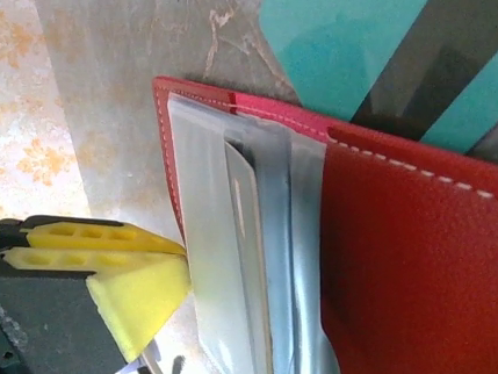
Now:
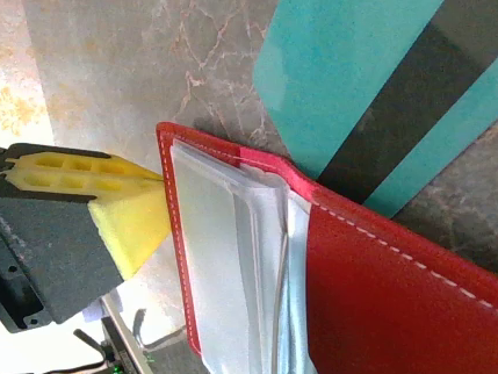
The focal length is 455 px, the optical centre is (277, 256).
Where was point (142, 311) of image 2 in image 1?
[180, 358]
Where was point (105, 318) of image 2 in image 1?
[141, 368]
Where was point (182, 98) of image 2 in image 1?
[207, 53]
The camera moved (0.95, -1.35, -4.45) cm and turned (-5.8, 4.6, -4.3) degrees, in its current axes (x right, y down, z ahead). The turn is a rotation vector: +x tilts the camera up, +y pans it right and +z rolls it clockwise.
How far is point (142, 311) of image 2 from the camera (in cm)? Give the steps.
Match in image 1: (180, 358)
Lens distortion: small
Without the rotation = (180, 358) rotated by (5.8, -4.6, 4.3) degrees = (137, 303)
Parallax in y = 303 - 311 = -8 px, too small to triangulate
Depth by eye ≈ 33.8 cm
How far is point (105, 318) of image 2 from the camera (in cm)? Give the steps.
Match in image 1: (141, 368)
Lens distortion: small
Without the rotation = (141, 368) rotated by (5.8, -4.6, 4.3) degrees = (97, 311)
Parallax in x = 97 - 105 = -8 px, too small to triangulate
Depth by eye ≈ 52.7 cm
